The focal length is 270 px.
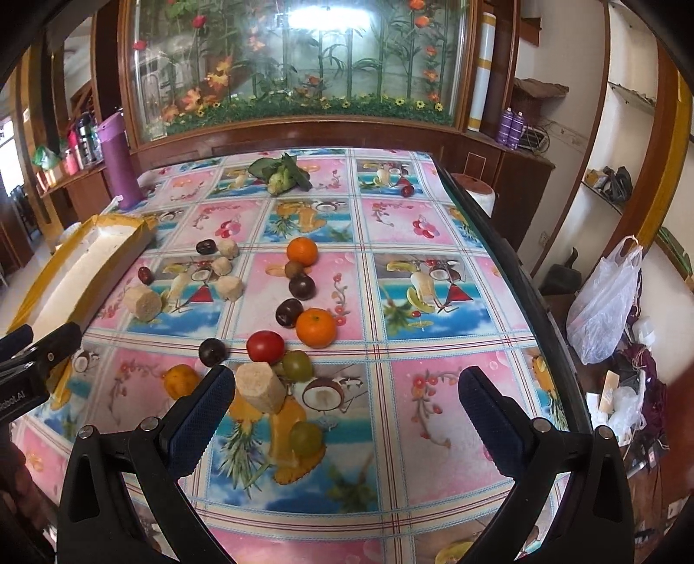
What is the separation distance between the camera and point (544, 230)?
1.220 m

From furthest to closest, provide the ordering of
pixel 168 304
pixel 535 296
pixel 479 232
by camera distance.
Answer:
pixel 479 232, pixel 535 296, pixel 168 304

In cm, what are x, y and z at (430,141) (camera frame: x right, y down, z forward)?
(43.9, -75.8, 116.0)

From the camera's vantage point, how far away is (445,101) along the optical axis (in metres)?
1.053

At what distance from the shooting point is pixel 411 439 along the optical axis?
0.579 ft

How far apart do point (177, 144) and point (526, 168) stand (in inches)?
73.24

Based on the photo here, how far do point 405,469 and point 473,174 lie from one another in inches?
56.91

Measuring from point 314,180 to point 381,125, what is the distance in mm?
881

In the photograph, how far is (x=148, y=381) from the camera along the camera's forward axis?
7.51 inches

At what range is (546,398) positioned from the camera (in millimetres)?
189

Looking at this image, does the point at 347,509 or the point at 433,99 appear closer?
the point at 347,509

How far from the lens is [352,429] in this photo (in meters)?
0.182

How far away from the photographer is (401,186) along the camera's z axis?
47.8 centimetres

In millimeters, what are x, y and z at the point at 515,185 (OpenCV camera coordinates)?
(933, -568, 1162)

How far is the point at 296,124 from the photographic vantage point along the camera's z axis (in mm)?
1072

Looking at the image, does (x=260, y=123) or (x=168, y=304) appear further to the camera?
(x=260, y=123)

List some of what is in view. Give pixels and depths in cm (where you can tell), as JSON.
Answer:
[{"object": "red tomato", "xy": [266, 346], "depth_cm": 20.4}, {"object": "tablecloth", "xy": [434, 304], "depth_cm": 27.4}, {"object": "bottle", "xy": [117, 165]}]

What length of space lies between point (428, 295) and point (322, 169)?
353mm
